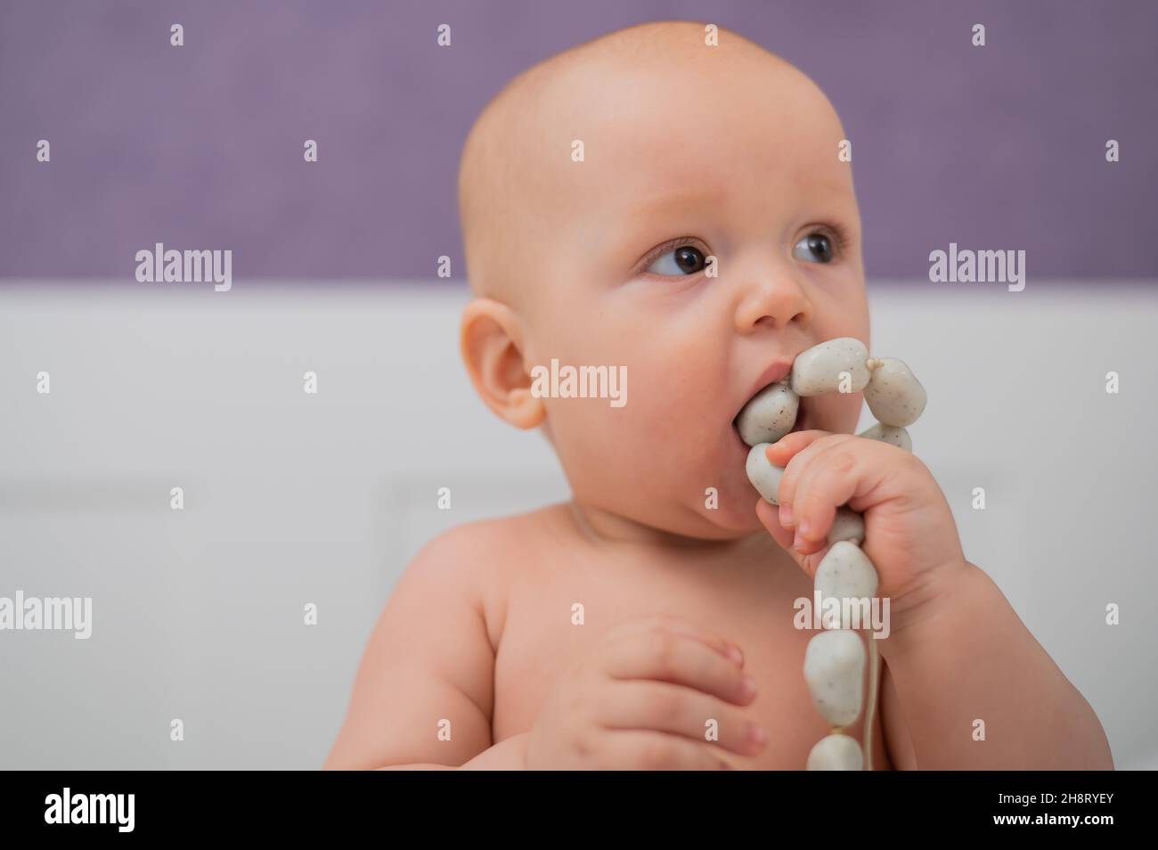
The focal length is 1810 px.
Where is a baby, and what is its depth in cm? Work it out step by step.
Position in the image: (661, 502)
Opposite edges: (615, 34), (737, 764)
Span in the image = √((737 − 615)² + (764 − 34)²) = 740 px
Actual span ≈ 25.2 cm
Distance = focal length × actual span / span in the image = 1810 × 25.2 / 740 = 61.6 cm
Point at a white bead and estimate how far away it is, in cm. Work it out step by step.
Position in the image: (835, 674)
Opposite edges: (833, 632), (838, 725)
Span in the image = √((838 − 833)² + (725 − 632)²) = 93 px
Actual span ≈ 2.7 cm
Distance = focal length × actual span / span in the image = 1810 × 2.7 / 93 = 52.5 cm
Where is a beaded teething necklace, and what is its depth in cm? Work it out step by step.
Position in the image: (848, 525)
Opposite edges: (834, 340), (841, 768)
Span in the image = √((841 − 834)² + (768 − 340)²) = 428 px
Actual span ≈ 13.2 cm
Distance = focal length × actual span / span in the image = 1810 × 13.2 / 428 = 55.8 cm
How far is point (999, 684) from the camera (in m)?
0.56
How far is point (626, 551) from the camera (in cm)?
65.0
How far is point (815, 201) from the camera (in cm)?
61.6
